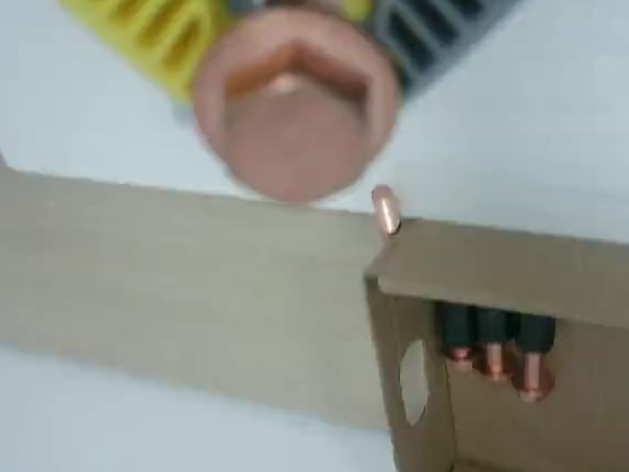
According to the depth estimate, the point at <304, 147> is 3 in from the camera.
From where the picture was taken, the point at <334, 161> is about 3 in away.
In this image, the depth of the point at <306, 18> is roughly 3 in.
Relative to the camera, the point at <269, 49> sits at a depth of 3 in.
